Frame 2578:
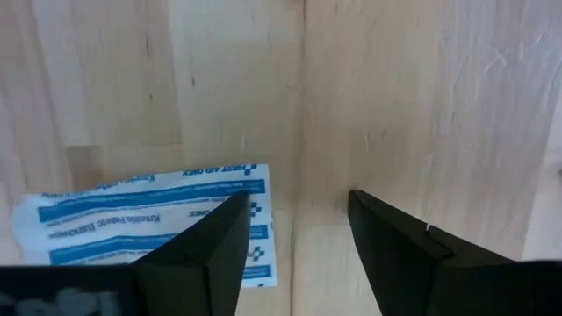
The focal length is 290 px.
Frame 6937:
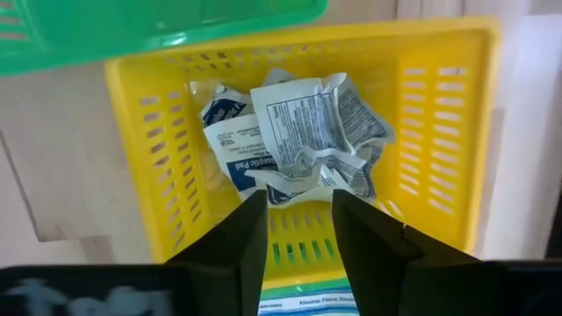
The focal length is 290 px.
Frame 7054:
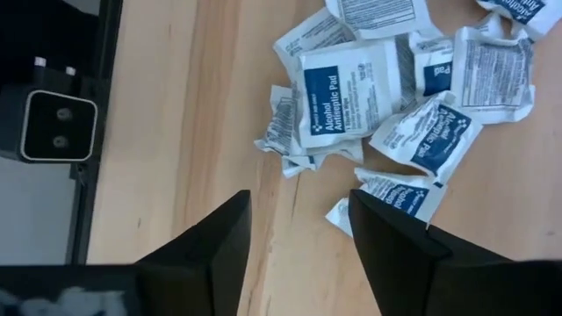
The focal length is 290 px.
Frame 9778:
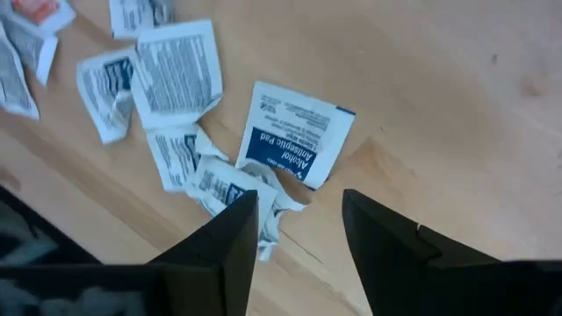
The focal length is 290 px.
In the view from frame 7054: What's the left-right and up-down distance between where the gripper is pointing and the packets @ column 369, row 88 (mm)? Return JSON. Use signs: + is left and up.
{"left_mm": -39, "up_mm": 37}

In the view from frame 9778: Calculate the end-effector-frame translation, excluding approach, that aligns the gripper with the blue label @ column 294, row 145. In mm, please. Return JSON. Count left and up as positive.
{"left_mm": 3, "up_mm": 11}

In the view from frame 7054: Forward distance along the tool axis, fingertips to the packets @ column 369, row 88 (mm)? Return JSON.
{"answer_mm": 64}

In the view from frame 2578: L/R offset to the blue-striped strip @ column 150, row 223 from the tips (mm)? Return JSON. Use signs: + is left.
{"left_mm": 61}

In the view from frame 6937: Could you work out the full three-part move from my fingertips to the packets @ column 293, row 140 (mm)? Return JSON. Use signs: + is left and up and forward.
{"left_mm": 3, "up_mm": 11, "forward_mm": 51}

